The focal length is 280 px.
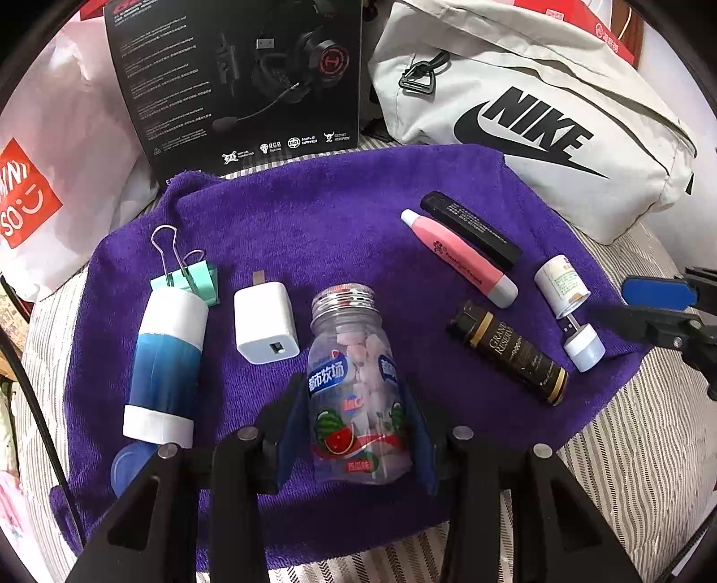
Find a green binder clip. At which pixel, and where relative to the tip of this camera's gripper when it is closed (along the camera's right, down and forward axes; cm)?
[197, 280], offset (-9.0, -5.2, 0.8)

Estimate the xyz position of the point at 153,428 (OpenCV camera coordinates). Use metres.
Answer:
(-0.083, 0.048, 0.083)

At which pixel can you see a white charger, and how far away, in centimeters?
(265,324), 11.3 centimeters

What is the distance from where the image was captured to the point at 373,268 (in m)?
0.16

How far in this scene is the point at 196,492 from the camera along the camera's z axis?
61 millimetres

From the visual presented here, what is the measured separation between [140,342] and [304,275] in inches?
3.89

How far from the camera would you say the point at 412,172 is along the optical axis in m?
0.19

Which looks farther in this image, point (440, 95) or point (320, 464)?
point (440, 95)

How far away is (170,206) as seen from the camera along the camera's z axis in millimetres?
147

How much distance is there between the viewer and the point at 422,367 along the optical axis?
132 mm

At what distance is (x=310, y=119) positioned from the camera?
0.21m

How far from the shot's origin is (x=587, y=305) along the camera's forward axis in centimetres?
13.5

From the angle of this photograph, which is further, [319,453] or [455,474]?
[319,453]

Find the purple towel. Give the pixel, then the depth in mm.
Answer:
(336,215), 183 mm

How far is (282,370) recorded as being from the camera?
130mm

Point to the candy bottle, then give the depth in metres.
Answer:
(356, 386), 0.091 metres

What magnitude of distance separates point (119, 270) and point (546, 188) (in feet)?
1.18

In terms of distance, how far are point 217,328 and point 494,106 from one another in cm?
26.5

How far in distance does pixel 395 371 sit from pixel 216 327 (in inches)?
4.00

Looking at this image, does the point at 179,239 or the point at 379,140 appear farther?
the point at 379,140

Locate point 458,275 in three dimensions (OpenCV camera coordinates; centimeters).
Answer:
(6.3, -2.2, 16.0)
